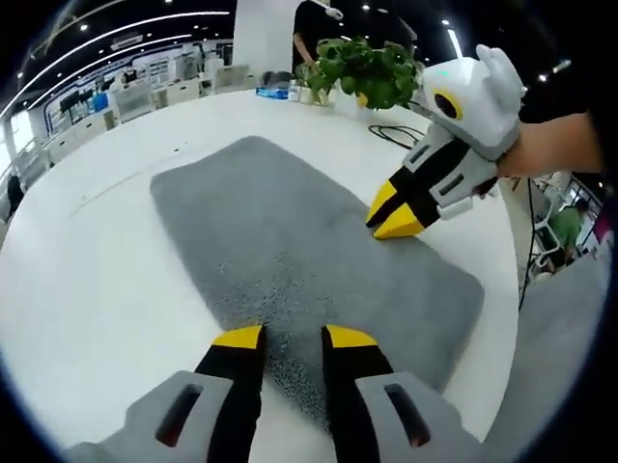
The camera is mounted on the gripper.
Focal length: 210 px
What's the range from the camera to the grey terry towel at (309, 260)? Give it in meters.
0.160 meters
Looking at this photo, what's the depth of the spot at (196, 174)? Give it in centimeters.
22.9 centimeters
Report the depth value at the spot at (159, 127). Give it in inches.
15.7 inches
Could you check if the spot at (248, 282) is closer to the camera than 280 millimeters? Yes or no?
yes
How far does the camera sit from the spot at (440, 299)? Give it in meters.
0.144 meters
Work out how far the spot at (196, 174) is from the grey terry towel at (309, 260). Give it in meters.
0.186 meters
